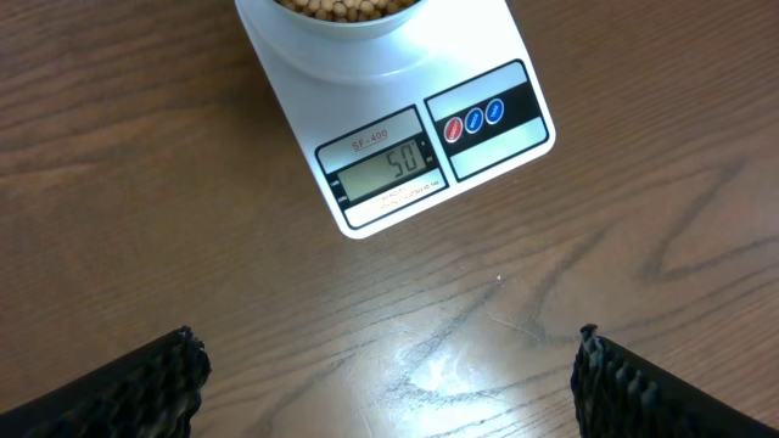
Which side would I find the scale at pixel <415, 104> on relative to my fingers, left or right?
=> right
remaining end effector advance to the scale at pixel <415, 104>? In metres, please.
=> 0.17 metres
